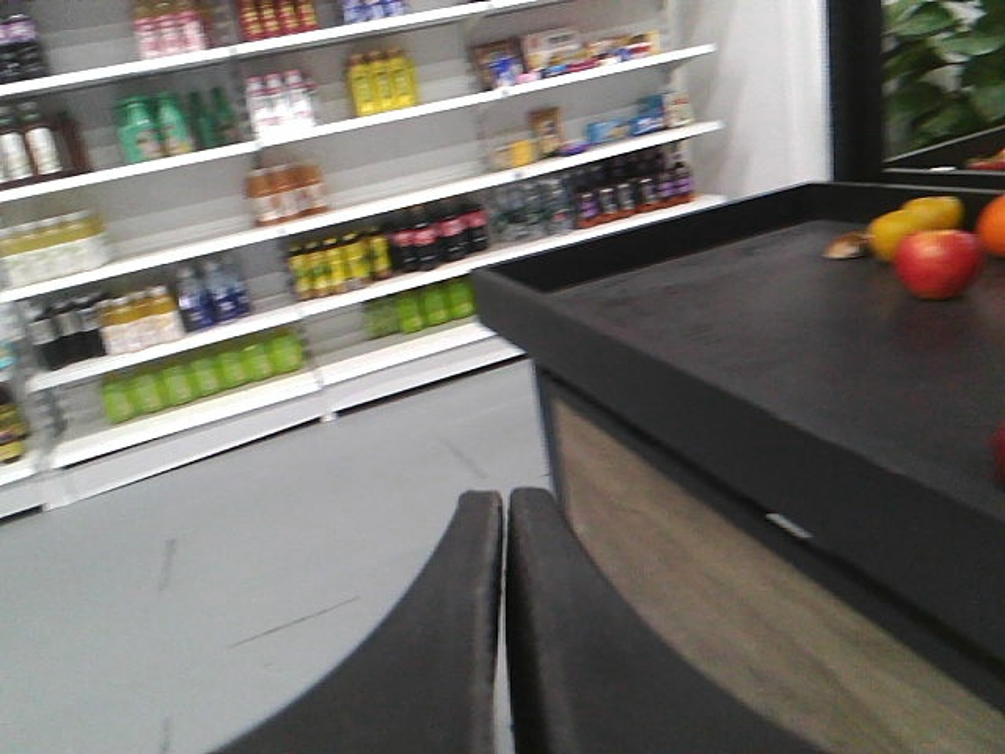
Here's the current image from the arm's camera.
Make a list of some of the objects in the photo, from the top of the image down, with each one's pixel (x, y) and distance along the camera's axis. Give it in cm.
- yellow bottle: [379, 66], 274.9 cm
- yellow bottle: [402, 74], 278.6 cm
- white shelf: [93, 76], 246.2 cm
- yellow bottle: [360, 84], 274.3 cm
- green bottle: [203, 128], 274.9 cm
- green bottle: [176, 135], 255.2 cm
- green bottle: [138, 135], 250.5 cm
- white shelf: [245, 148], 262.0 cm
- yellow fruit: [939, 212], 116.1 cm
- orange fruit: [990, 226], 107.5 cm
- yellow fruit: [884, 233], 113.9 cm
- white shelf: [239, 239], 268.5 cm
- red apple: [941, 264], 95.2 cm
- white shelf: [87, 445], 265.1 cm

